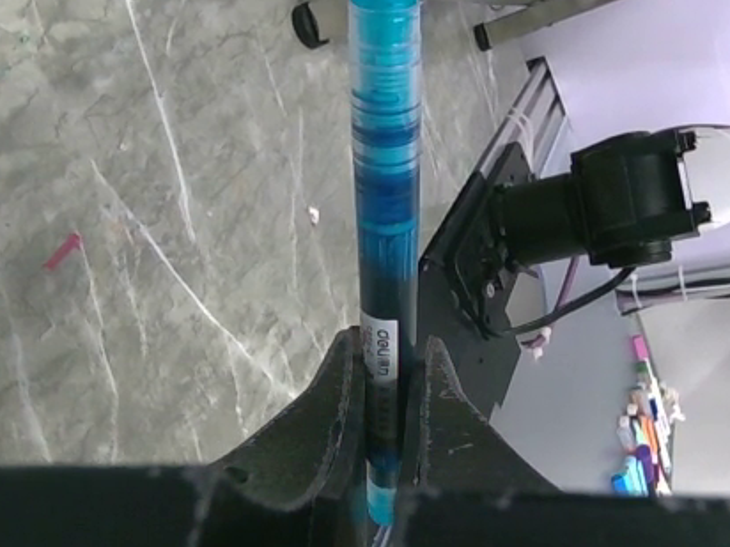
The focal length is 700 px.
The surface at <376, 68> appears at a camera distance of 8.8 cm.
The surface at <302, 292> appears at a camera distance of 32.8 cm.
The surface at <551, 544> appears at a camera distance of 3.1 cm.
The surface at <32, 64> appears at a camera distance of 23.5 cm.
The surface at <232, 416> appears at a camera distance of 27.9 cm.
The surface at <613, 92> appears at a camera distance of 72.5 cm.
